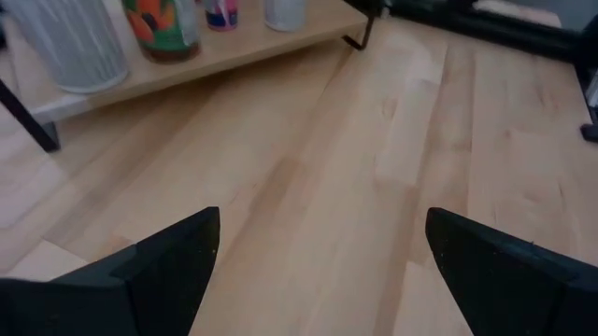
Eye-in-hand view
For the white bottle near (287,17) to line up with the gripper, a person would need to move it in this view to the right.
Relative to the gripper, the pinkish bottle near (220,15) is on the left.
